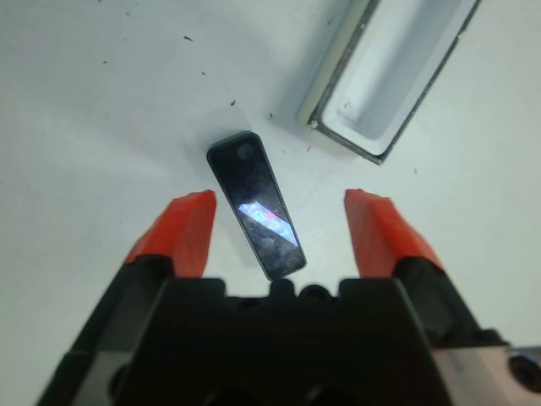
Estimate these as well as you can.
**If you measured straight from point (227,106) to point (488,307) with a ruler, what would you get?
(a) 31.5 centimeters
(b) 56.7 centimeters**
(a) 31.5 centimeters

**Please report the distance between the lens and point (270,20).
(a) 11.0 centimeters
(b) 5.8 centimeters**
(a) 11.0 centimeters

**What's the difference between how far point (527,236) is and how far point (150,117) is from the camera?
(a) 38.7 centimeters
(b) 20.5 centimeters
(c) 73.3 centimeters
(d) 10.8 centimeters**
(d) 10.8 centimeters

